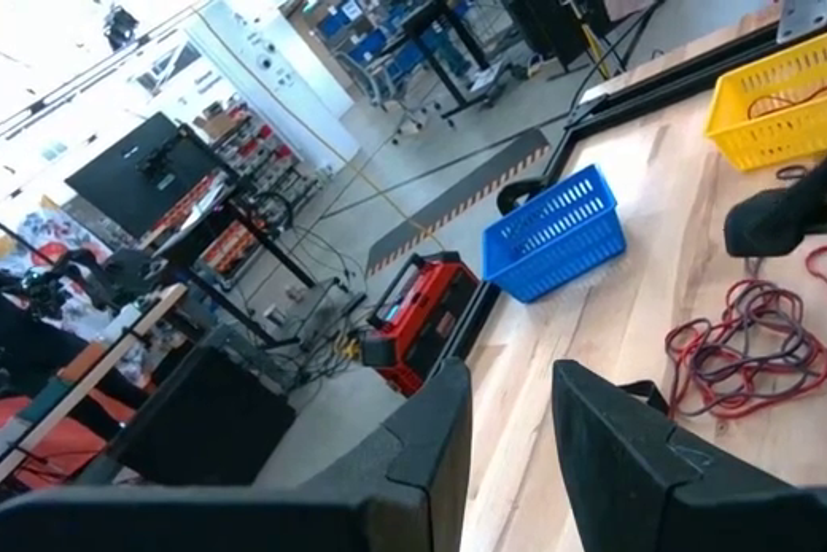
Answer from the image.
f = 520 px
Q1. State the distance between the gripper fingertips and the blue basket near column 536, row 255. Use m. Roughly is fine.
A1. 0.41 m

Q2. Report the yellow basket near column 791, row 129's offset above or below the gripper's aim line in the tool frame. Use m. Roughly is fine.
A2. 0.04 m up

Q3. Say whether the arm needs to shift left or right to align with the yellow basket near column 791, row 129.
A3. Right

